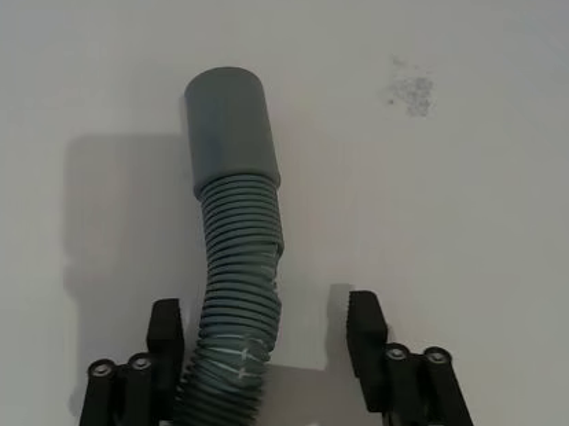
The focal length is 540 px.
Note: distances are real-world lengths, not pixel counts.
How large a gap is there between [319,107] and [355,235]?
49 mm

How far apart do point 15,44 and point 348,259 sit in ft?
0.474

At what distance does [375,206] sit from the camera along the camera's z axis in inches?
7.50

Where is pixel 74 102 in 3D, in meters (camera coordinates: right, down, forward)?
(-0.075, -0.040, 0.192)

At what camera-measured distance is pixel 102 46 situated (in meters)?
0.199

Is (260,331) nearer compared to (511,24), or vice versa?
(260,331)

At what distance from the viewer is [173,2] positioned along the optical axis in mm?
209

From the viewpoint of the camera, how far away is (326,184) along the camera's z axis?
192 millimetres

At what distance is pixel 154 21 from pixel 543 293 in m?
0.169

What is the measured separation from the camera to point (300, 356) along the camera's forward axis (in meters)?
0.172

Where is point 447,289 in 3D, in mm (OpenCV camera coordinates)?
(54, 26, 183)

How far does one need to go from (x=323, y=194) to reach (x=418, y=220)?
0.034 meters

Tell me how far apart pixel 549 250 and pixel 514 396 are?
0.051 m

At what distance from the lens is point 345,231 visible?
0.187m

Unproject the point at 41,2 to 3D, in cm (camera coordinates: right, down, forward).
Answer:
(-9.2, -8.0, 20.3)

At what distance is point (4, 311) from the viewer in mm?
169

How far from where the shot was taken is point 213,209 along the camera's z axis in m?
0.159

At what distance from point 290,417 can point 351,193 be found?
0.256 feet

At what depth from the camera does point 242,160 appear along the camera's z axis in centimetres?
16.0
